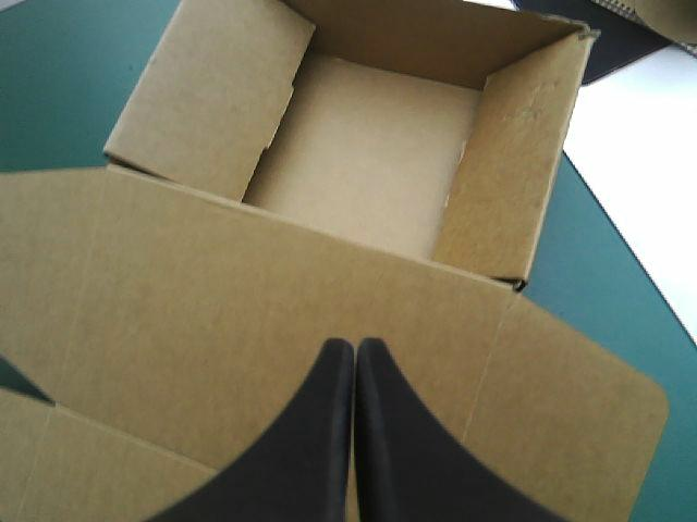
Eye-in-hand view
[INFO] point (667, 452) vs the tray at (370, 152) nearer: point (667, 452)
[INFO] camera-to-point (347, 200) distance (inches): 17.5
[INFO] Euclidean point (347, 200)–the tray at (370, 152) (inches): 1.9
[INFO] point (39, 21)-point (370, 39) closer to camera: point (370, 39)
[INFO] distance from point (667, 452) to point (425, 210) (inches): 9.3
